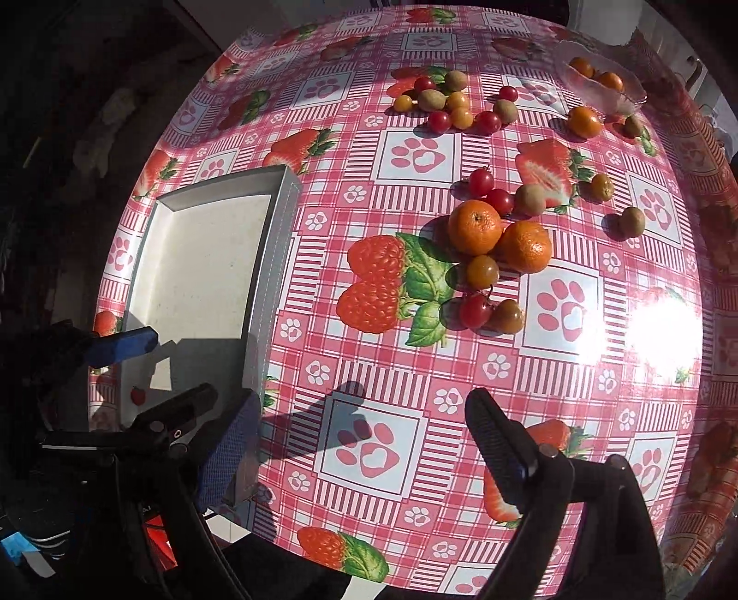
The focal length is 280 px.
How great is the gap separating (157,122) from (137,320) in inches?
19.10

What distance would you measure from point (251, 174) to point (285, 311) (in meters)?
0.138

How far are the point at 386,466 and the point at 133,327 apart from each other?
1.067ft

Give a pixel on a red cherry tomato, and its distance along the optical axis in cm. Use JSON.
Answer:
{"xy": [138, 395], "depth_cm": 26.1}

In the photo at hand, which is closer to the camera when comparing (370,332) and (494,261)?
(494,261)

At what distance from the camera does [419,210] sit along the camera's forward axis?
8.44 inches

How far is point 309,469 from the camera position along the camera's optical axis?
0.667ft

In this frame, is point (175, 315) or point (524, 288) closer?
point (524, 288)

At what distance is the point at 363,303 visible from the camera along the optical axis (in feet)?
0.703

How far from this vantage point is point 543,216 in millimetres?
185

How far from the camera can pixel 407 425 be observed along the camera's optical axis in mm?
190

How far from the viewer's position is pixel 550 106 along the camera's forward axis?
0.192m

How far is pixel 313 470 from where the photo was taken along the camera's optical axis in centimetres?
20.2

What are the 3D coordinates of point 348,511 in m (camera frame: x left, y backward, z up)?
(0.011, -0.188, -0.158)

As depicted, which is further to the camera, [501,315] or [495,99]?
[495,99]

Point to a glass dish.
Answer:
(599,87)

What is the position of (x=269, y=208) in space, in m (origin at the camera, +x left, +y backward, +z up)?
(0.090, -0.254, 0.103)

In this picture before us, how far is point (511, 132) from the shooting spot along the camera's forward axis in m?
0.203

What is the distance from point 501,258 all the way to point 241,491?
0.274 m
